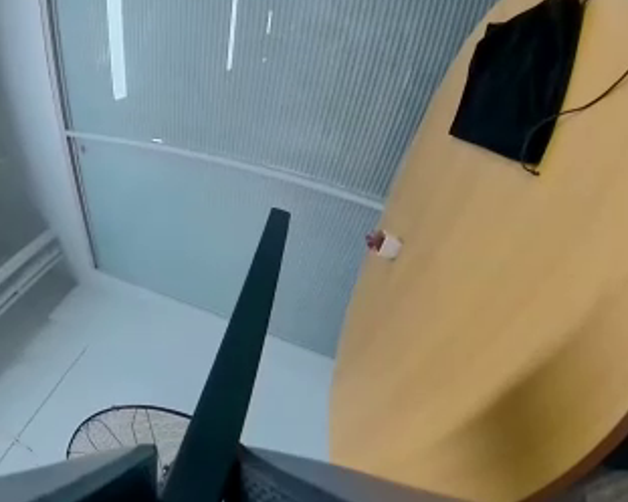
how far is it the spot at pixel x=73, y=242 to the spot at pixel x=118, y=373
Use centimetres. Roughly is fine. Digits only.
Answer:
110
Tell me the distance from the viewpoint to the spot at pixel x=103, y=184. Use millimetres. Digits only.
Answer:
1571
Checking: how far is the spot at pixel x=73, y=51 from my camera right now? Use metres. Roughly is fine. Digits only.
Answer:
1.12
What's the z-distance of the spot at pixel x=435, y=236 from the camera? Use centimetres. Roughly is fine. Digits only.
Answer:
65
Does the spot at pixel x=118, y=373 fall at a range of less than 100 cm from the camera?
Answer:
No.
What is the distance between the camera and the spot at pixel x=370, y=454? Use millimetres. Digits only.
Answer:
485
